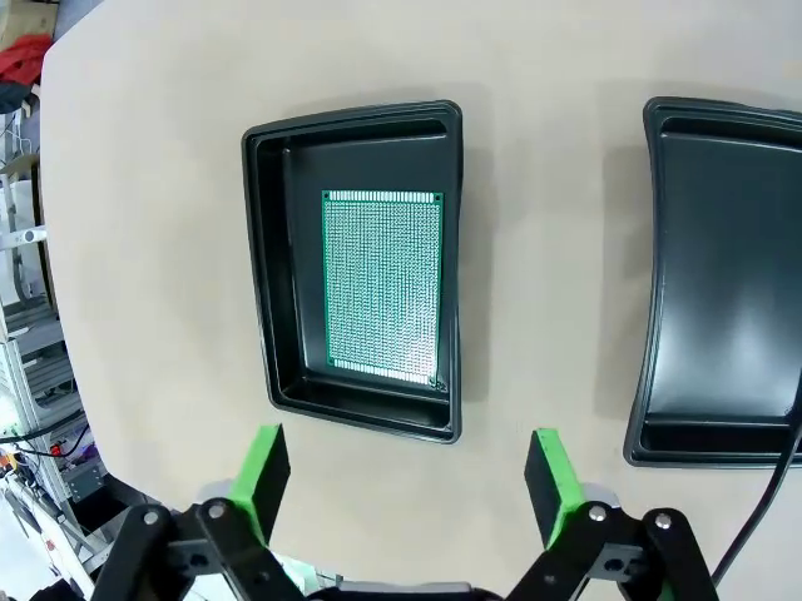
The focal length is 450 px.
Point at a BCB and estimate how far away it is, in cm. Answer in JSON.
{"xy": [382, 283], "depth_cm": 27.8}
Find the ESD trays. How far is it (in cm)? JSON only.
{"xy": [265, 288], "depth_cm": 28.3}
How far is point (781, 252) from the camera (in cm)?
18.0
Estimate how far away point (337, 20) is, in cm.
24.2
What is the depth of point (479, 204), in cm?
24.4
